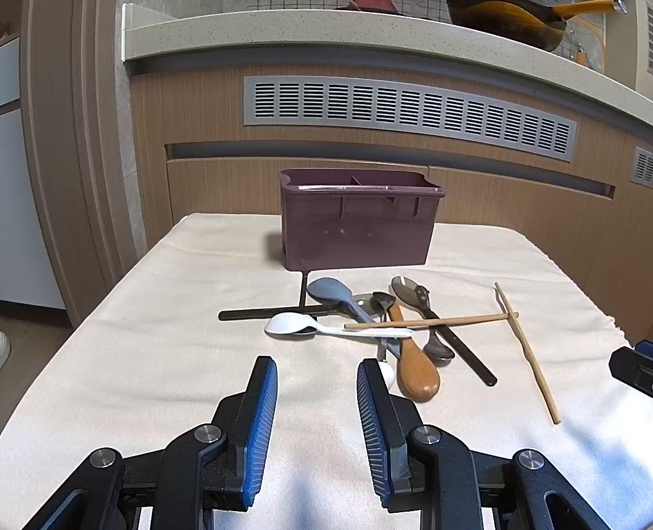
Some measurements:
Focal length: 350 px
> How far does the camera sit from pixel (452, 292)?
Approx. 15.3 inches
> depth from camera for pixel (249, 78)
Approx. 18.9 inches
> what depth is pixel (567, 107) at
Approx. 18.9 inches
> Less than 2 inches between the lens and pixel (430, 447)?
Nope
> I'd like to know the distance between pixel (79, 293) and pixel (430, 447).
Approx. 25.4 inches
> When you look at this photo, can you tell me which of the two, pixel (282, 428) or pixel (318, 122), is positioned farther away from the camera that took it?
Pixel (318, 122)
